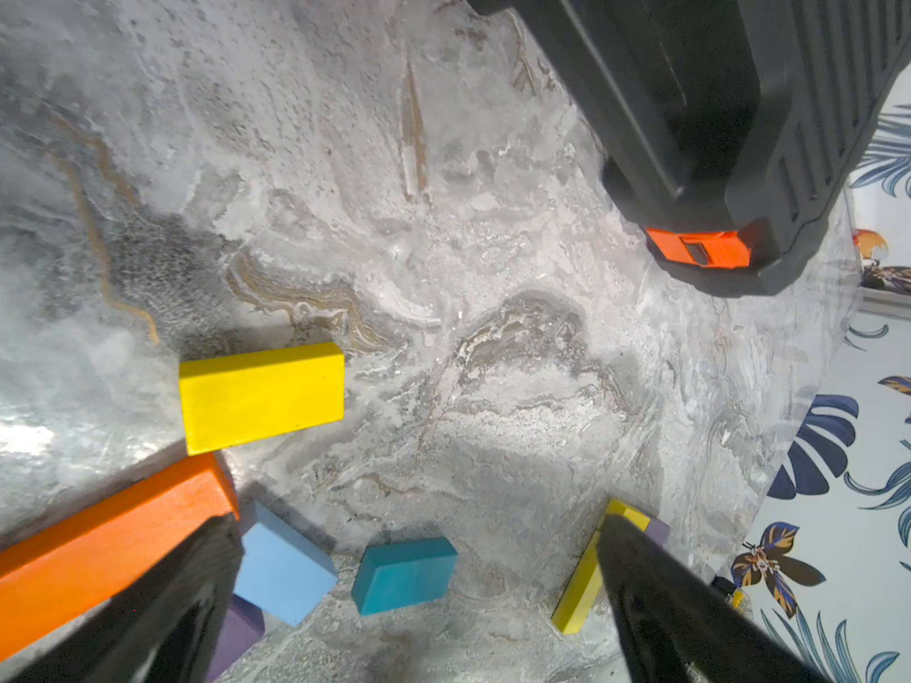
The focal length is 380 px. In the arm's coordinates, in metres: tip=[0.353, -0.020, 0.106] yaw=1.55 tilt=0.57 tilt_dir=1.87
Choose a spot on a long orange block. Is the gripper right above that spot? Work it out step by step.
Long orange block: pixel (57, 568)
Going straight down, the gripper lands at: (320, 402)
Gap right in the picture ~ -0.092 m
Gap up in the picture ~ -0.034 m
Picture right, in the arm's axes = (cos(yaw), sin(yaw)) = (cos(1.55), sin(1.55)) = (0.021, 1.000)
Picture up, in the arm's axes = (-sin(yaw), cos(yaw)) = (-1.000, 0.021)
Move = gap right * picture right + gap up * picture up = -0.092 * (0.021, 1.000) + (-0.034) * (-1.000, 0.021) = (0.032, -0.093) m
Target = tip + move = (0.353, -0.020) + (0.032, -0.093) = (0.385, -0.113) m
Distance to move = sqrt(0.032**2 + (-0.093)**2) = 0.098 m
Lined up (within 0.02 m)? 0.098 >= 0.02, so no
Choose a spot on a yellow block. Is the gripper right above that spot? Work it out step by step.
Yellow block: pixel (262, 396)
Going straight down, the gripper lands at: (320, 402)
Gap right in the picture ~ -0.022 m
Gap up in the picture ~ 0.009 m
Picture right, in the arm's axes = (cos(yaw), sin(yaw)) = (cos(1.55), sin(1.55)) = (0.021, 1.000)
Picture up, in the arm's axes = (-sin(yaw), cos(yaw)) = (-1.000, 0.021)
Move = gap right * picture right + gap up * picture up = -0.022 * (0.021, 1.000) + 0.009 * (-1.000, 0.021) = (-0.009, -0.022) m
Target = tip + move = (0.353, -0.020) + (-0.009, -0.022) = (0.344, -0.042) m
Distance to move = sqrt((-0.009)**2 + (-0.022)**2) = 0.024 m
Lined up (within 0.02 m)? 0.024 >= 0.02, so no
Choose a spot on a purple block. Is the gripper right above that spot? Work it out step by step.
Purple block: pixel (235, 632)
Going straight down, the gripper lands at: (320, 402)
Gap right in the picture ~ -0.046 m
Gap up in the picture ~ -0.094 m
Picture right, in the arm's axes = (cos(yaw), sin(yaw)) = (cos(1.55), sin(1.55)) = (0.021, 1.000)
Picture up, in the arm's axes = (-sin(yaw), cos(yaw)) = (-1.000, 0.021)
Move = gap right * picture right + gap up * picture up = -0.046 * (0.021, 1.000) + (-0.094) * (-1.000, 0.021) = (0.093, -0.048) m
Target = tip + move = (0.353, -0.020) + (0.093, -0.048) = (0.446, -0.068) m
Distance to move = sqrt(0.093**2 + (-0.048)**2) = 0.105 m
Lined up (within 0.02 m)? 0.105 >= 0.02, so no
